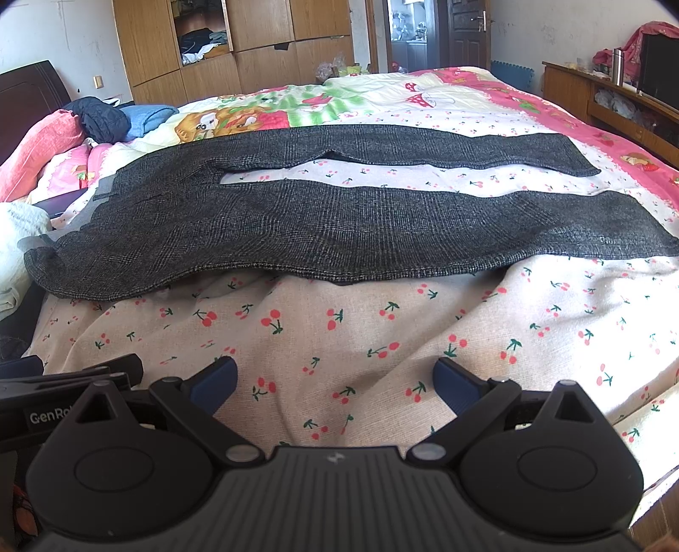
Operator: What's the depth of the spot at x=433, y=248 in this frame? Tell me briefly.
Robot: The spot at x=433, y=248 appears at a camera distance of 0.254 metres.
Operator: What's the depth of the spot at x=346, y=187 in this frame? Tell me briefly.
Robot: The spot at x=346, y=187 appears at a camera distance of 0.330 metres.
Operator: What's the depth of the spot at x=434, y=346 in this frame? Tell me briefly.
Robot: The spot at x=434, y=346 appears at a camera distance of 0.149 metres.
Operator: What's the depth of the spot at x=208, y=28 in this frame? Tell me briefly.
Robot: The spot at x=208, y=28 appears at a camera distance of 1.701 metres.
